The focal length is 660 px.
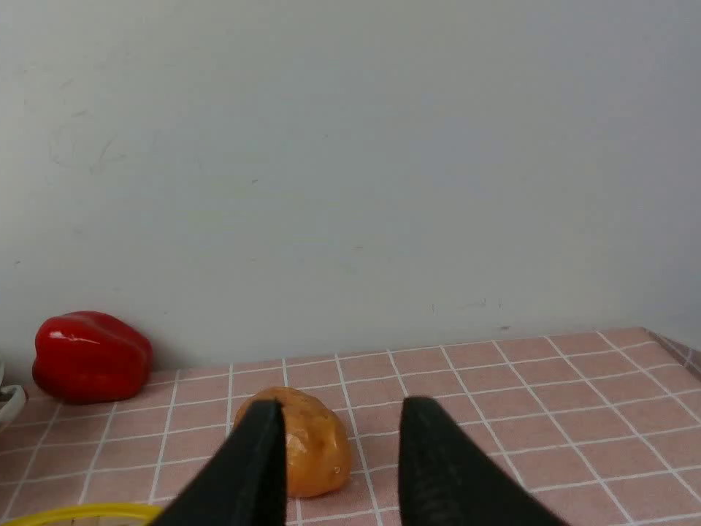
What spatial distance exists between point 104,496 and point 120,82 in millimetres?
298

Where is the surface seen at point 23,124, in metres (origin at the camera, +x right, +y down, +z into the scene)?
(-0.251, -0.106, 0.502)

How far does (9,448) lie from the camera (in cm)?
48.3

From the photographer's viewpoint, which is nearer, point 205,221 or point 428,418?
point 428,418

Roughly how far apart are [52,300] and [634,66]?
506 millimetres

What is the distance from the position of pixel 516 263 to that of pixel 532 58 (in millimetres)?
169

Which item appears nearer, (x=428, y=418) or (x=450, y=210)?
(x=428, y=418)

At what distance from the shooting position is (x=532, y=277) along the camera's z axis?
1.926 ft

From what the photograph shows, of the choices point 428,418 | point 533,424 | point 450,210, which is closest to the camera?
point 428,418

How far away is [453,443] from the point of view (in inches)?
3.76

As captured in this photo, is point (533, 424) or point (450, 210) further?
point (450, 210)

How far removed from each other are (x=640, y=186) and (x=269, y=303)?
324 millimetres

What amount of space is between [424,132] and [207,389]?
27.1 cm

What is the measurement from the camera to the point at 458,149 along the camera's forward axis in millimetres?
534

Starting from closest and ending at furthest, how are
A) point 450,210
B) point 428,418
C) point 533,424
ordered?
1. point 428,418
2. point 533,424
3. point 450,210

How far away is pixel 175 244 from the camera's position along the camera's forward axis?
547mm

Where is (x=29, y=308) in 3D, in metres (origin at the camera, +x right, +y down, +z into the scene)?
(-0.276, 0.039, 0.558)

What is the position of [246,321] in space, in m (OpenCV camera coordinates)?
(-0.092, 0.052, 0.579)

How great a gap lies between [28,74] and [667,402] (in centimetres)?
51.1

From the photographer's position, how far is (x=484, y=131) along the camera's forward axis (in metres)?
0.531

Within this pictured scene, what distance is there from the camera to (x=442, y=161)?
1.762 ft

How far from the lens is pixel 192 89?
501 mm

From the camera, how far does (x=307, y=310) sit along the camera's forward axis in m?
0.580
